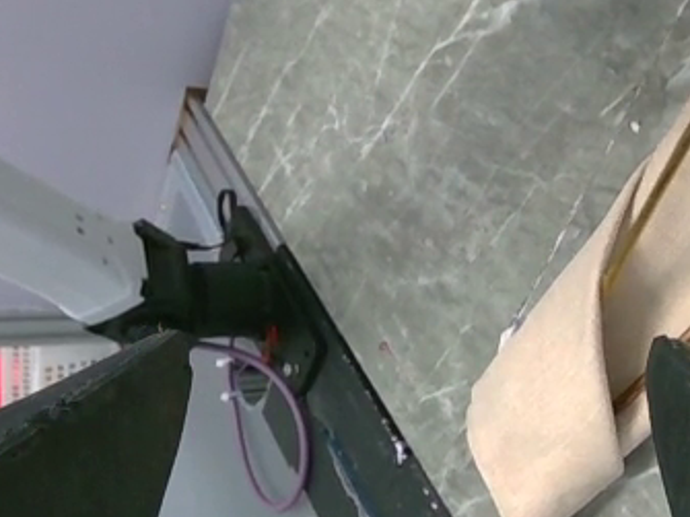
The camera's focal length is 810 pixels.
Out of the point at column 87, row 421 and the point at column 637, row 7, the one further from the camera is the point at column 637, row 7.
The point at column 433, row 97 lies at roughly 50.8 cm from the camera.
The range from the camera to the point at column 419, row 507 is 50.9 cm.
Measured from the camera, the point at column 470, row 116 is 47.5 cm away.
Along the camera's viewing axis, the point at column 509, row 254 is 44.3 cm out.
